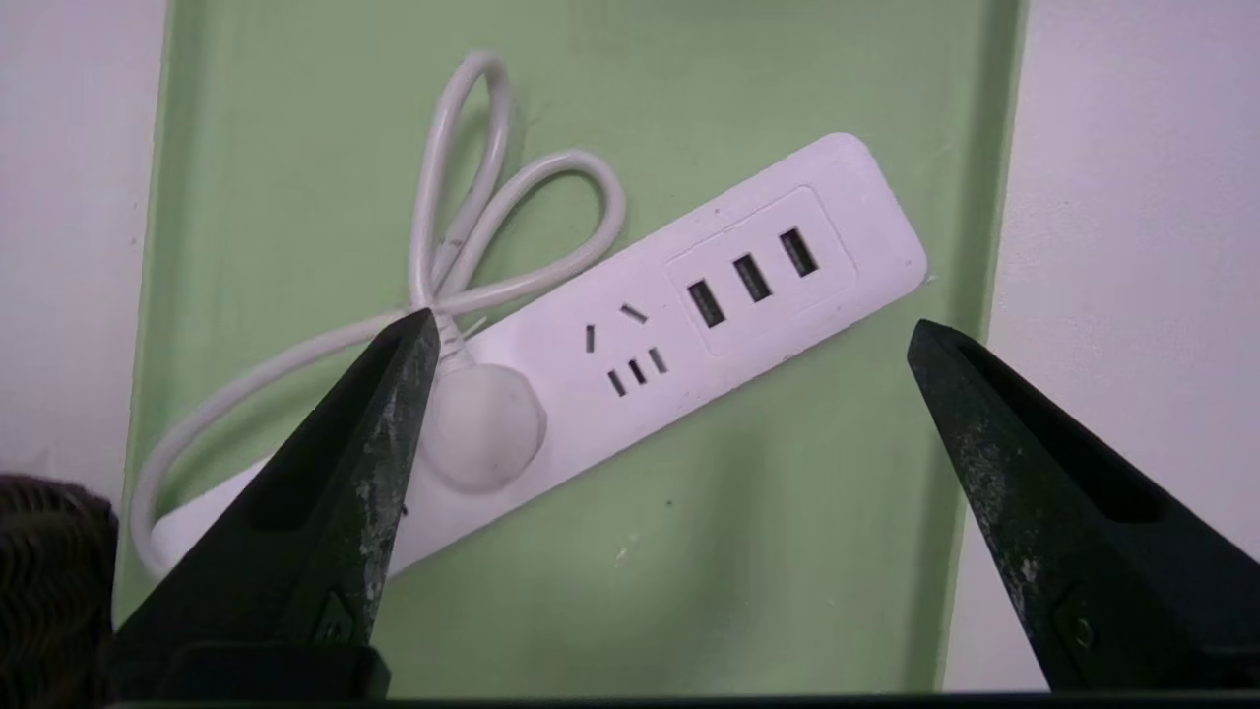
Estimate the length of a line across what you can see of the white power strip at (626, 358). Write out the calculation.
True size ≈ 4.8 cm
Edge pixels: (580, 275), (664, 425)
Size in the image = √((664 − 580)² + (425 − 275)²) = 172 px
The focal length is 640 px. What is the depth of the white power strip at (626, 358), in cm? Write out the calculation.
Depth = focal length × true size / size in the image = 640 × 4.8 / 172 = 17.9 cm
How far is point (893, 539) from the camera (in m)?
0.20
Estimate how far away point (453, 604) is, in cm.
21.4
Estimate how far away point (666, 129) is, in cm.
20.5
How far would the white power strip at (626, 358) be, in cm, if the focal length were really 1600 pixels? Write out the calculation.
Depth = focal length × true size / size in the image = 1600 × 4.8 / 172 = 44.7 cm
